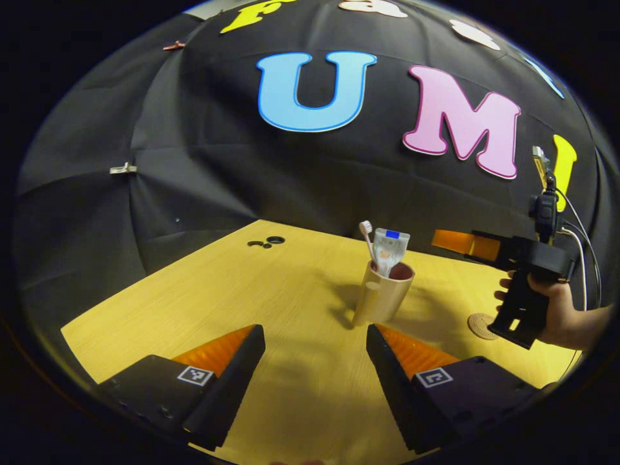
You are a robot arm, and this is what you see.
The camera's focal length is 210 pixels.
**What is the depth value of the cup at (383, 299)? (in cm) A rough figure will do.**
28

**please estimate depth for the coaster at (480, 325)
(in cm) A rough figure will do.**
25

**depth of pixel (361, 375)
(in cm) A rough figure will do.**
20

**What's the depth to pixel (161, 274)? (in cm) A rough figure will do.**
35

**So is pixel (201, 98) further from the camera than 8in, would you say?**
yep

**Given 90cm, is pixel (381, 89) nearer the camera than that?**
yep

